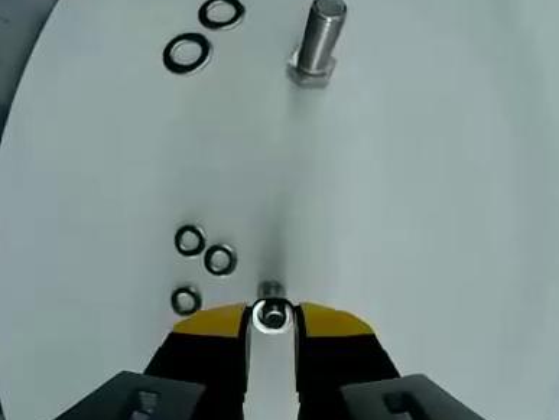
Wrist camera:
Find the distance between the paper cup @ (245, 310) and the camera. I'd need a view that shows the paper cup, and this one doesn't.
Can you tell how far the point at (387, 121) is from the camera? 19.2 cm
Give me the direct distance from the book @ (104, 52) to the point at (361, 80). The camera can't see the book from here.
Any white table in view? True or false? true
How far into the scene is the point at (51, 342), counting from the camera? 16.2 cm
